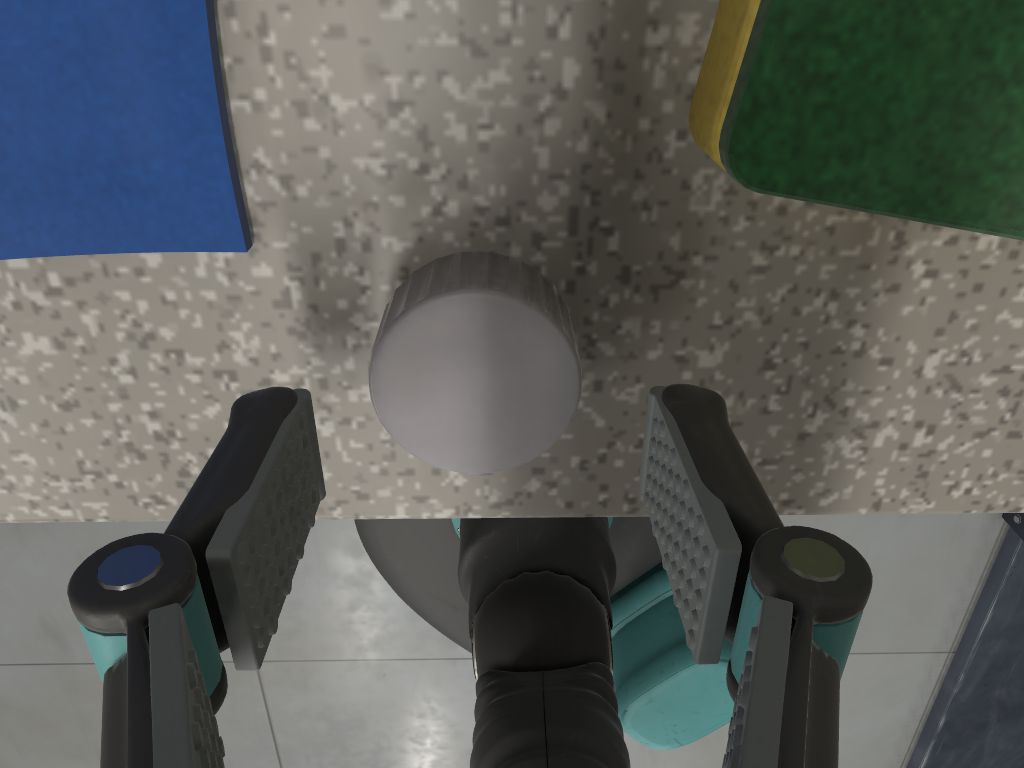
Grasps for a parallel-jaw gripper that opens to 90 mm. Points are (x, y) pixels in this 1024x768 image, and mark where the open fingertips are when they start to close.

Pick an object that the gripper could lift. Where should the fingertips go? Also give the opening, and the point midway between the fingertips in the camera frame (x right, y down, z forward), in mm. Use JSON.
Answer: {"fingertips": [[328, 341], [622, 355]], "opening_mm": 66, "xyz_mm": [-8, -8, 169]}

